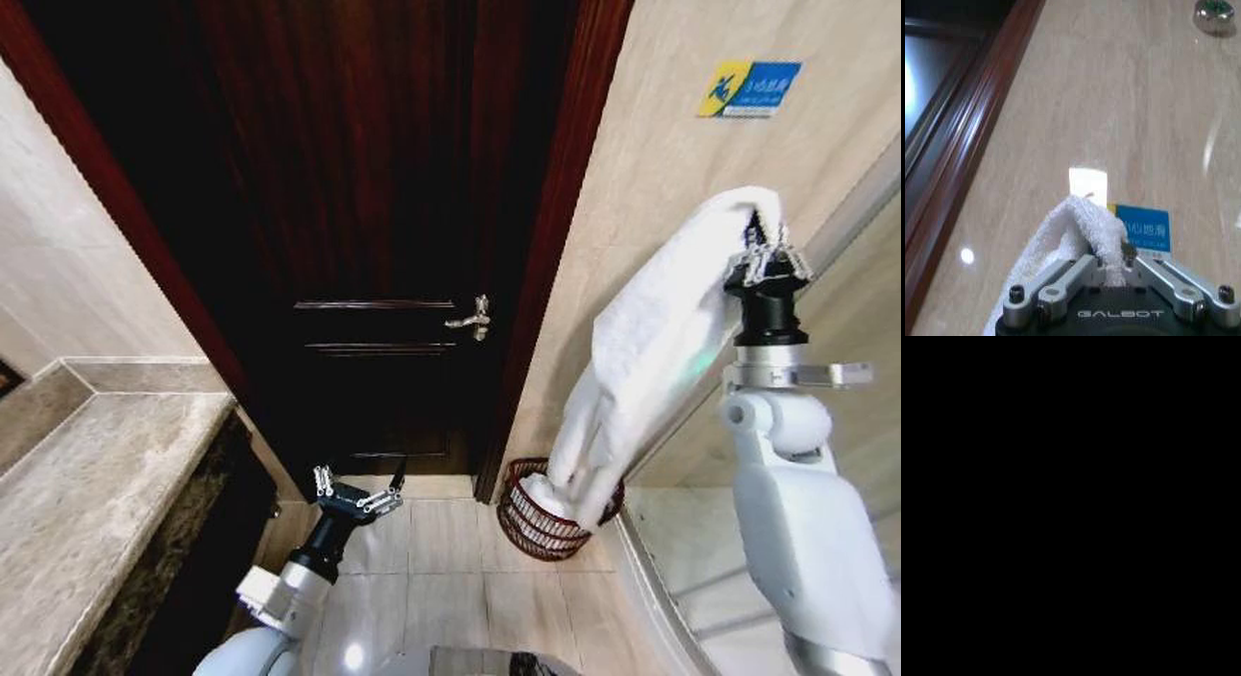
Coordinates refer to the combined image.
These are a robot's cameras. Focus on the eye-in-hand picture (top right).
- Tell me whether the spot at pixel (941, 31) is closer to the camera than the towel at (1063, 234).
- No.
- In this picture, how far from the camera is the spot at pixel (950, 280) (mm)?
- About 394mm.
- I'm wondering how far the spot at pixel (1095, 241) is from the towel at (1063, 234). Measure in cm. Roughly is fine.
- About 3cm.
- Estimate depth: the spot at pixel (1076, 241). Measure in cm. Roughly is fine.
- About 22cm.
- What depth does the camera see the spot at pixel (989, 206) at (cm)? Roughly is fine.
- About 45cm.
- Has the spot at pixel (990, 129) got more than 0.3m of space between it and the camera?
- Yes.
